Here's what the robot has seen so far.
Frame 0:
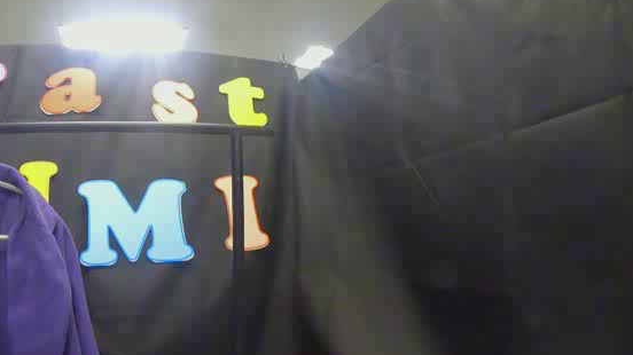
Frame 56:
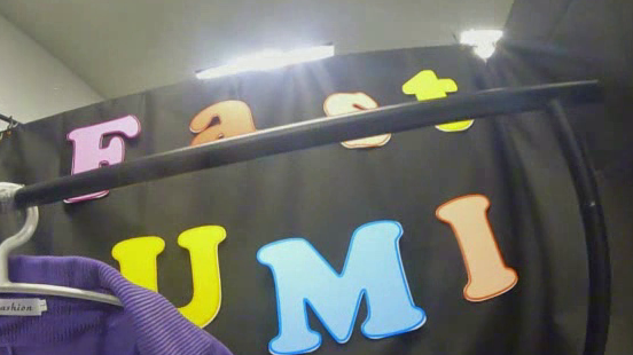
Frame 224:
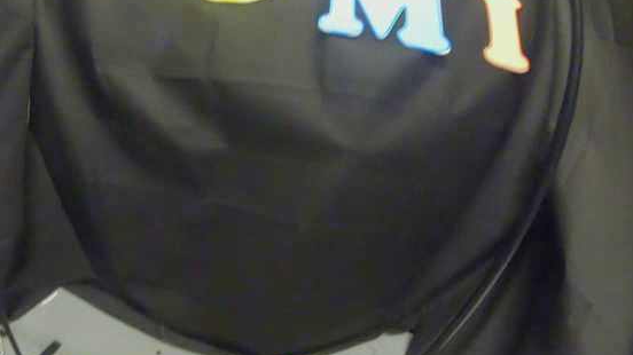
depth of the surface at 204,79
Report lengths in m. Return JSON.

{"result_m": 0.94}

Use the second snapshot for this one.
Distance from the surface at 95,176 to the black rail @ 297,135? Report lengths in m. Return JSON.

{"result_m": 0.14}

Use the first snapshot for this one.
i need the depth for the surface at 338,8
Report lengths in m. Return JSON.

{"result_m": 3.02}

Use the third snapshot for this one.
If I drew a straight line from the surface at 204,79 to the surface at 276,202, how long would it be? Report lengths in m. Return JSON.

{"result_m": 0.44}

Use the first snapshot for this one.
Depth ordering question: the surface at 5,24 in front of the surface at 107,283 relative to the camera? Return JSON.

{"result": false}

